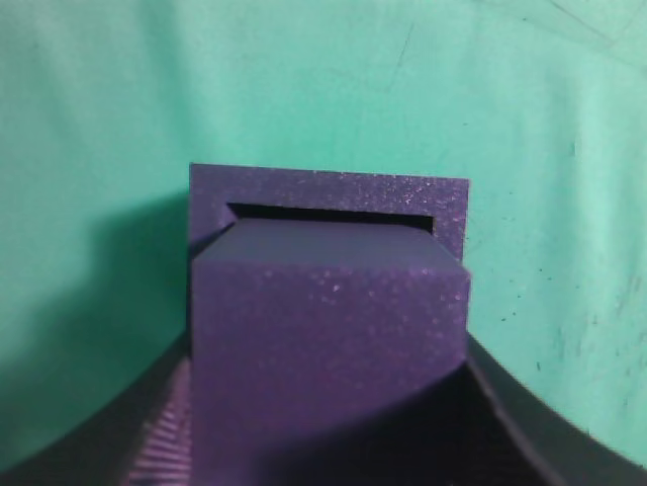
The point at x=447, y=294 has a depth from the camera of 0.103 m.
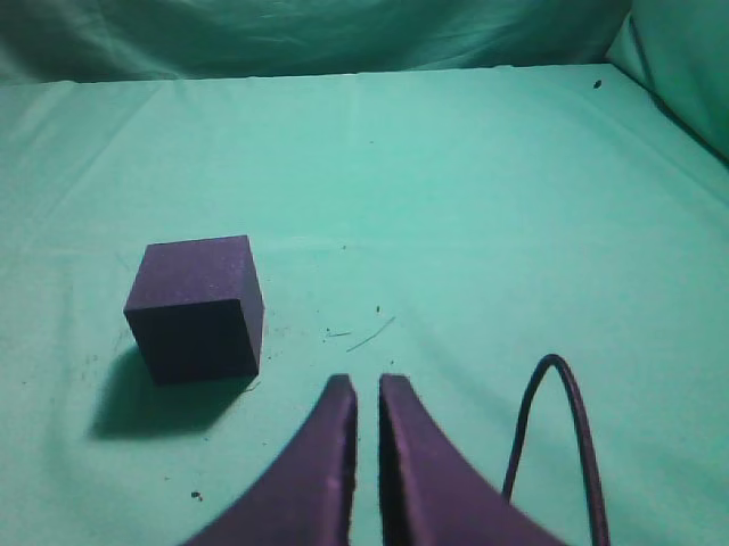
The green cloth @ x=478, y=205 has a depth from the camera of 0.413 m.
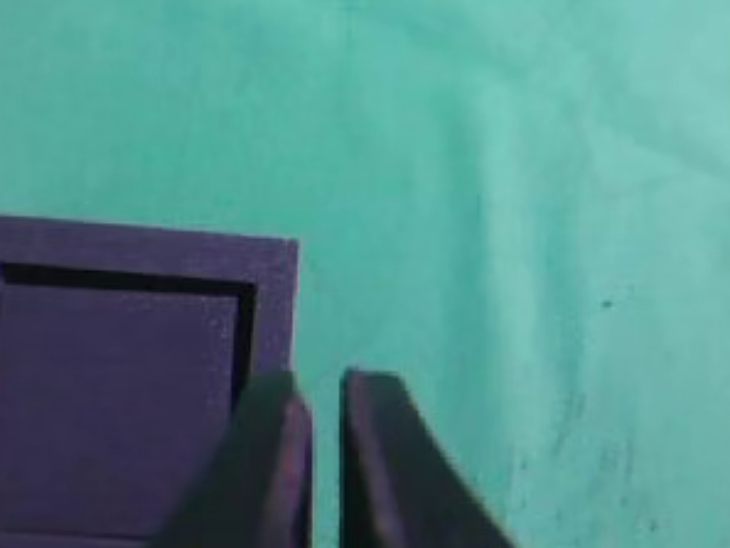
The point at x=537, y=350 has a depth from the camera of 0.361 m.
